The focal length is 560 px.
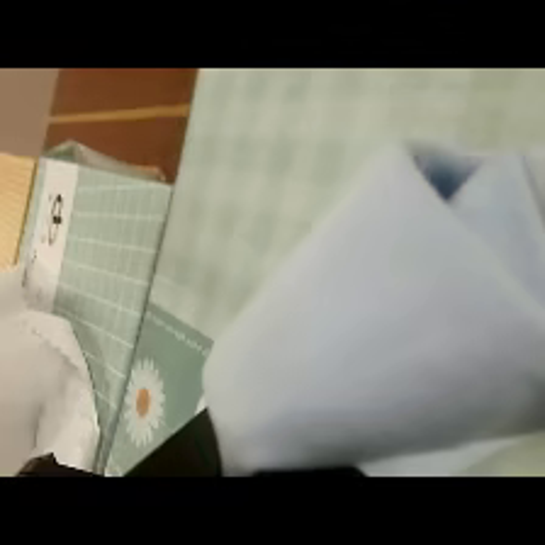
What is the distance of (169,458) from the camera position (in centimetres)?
14.4

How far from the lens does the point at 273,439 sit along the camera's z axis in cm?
14.0

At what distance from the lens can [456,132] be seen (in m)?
0.412

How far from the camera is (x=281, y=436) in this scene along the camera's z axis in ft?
0.457

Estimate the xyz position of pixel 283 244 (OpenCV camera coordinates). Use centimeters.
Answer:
(4.7, -5.9, 56.1)

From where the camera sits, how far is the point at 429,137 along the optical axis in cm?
43.0

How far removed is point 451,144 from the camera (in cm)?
41.4

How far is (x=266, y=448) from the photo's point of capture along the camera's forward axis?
5.54 inches

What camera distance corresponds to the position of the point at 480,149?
395mm

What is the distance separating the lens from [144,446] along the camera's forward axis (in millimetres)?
750
